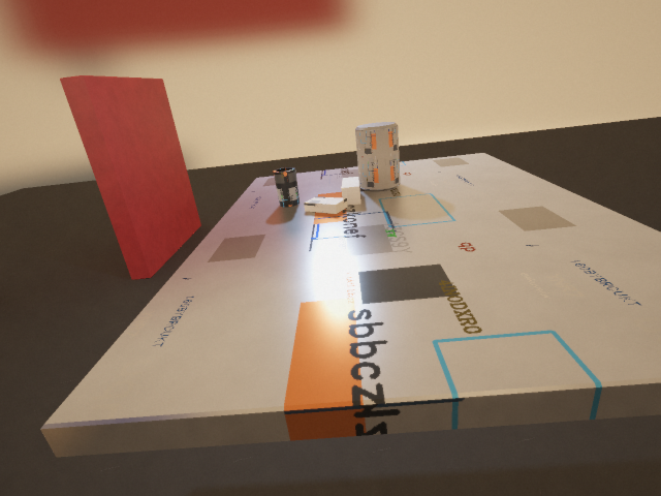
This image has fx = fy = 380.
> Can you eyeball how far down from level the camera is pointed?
roughly 23°
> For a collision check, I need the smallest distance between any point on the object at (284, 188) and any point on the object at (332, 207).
roughly 0.036 m
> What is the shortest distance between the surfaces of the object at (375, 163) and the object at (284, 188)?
roughly 0.115 m
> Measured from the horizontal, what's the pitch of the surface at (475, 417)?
roughly 90°
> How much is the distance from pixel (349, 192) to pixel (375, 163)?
roughly 0.084 m
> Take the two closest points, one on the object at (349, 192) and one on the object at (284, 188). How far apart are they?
roughly 0.076 m
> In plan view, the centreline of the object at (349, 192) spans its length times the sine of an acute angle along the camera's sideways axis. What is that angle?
roughly 6°
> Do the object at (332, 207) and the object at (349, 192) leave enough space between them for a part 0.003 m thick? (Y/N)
Y
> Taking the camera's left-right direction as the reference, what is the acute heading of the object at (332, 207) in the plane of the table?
roughly 32°
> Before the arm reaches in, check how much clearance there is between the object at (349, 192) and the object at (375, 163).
roughly 0.010 m
